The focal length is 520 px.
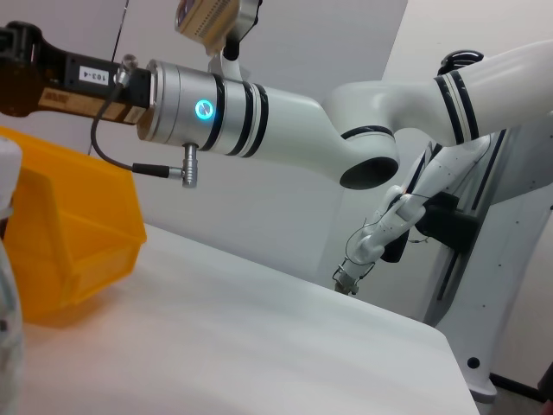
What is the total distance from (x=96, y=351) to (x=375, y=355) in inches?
11.97

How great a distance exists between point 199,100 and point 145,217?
456 millimetres

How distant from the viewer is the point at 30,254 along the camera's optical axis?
0.40m

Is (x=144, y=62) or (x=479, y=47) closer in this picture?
(x=144, y=62)

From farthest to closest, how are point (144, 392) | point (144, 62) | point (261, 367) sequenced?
point (144, 62)
point (261, 367)
point (144, 392)

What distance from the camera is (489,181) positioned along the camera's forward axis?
72.25 inches

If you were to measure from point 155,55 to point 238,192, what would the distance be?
9.50 inches

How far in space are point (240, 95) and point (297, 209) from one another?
380 mm

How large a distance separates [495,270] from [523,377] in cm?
110.5

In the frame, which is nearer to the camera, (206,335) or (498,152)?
(206,335)

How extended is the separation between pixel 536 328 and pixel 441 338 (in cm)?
219.1

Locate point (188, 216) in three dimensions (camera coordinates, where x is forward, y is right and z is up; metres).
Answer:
(0.822, -0.128, -0.010)

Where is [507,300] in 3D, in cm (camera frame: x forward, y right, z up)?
(186.7, 83.2, -31.8)

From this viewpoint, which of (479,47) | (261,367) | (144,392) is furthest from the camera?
(479,47)

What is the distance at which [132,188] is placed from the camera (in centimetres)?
51.1

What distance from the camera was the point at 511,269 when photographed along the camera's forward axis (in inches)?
72.66

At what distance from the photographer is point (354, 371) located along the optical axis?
0.52 m

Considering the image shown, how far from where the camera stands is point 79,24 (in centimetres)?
70.2

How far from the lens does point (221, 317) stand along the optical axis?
1.795 ft

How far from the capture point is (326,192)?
2.562ft

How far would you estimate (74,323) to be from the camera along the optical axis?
444 mm

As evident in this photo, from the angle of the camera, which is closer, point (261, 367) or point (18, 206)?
point (18, 206)

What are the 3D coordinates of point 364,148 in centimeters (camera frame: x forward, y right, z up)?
(48.5, 8.6, 5.7)
